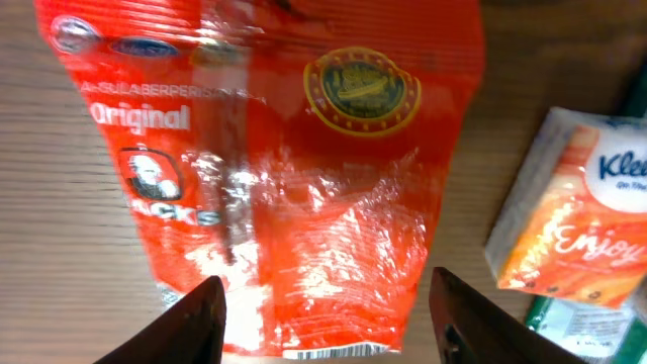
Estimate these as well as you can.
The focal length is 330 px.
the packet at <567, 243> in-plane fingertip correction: Right by 91mm and up by 1mm.
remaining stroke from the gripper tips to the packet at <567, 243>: 28mm.
